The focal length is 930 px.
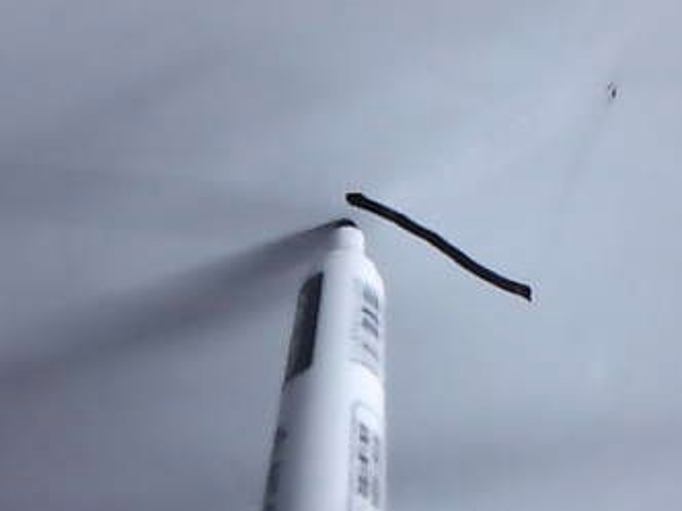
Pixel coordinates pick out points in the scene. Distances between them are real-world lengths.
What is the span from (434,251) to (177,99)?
0.060 m

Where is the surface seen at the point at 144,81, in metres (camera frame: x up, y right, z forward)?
(0.035, -0.040, 0.192)

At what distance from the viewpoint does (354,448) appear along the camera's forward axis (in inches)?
4.59

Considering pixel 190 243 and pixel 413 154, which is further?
pixel 190 243

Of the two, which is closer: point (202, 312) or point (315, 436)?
point (315, 436)

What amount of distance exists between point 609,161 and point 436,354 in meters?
0.060

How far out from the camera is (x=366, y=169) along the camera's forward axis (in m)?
0.180

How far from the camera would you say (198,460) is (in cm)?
25.1

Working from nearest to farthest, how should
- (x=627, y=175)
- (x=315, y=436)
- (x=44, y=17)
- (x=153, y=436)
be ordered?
(x=315, y=436) < (x=627, y=175) < (x=44, y=17) < (x=153, y=436)

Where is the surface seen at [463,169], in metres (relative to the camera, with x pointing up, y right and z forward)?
(0.016, 0.023, 0.171)

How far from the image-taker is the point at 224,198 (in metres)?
0.199

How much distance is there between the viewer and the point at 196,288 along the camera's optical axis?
0.217 m

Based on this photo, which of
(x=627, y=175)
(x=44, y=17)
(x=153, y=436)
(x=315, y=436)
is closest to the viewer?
(x=315, y=436)

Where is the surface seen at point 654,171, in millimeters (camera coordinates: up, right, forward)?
(14, 53, 156)

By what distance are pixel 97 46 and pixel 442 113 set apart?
74 millimetres

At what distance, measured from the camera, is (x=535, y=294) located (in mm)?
179

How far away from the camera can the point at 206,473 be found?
0.252 m

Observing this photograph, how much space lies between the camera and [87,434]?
26.4 centimetres

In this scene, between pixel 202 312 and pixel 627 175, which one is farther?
pixel 202 312

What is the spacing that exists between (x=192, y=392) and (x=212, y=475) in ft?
0.092

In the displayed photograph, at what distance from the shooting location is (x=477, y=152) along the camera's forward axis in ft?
0.552
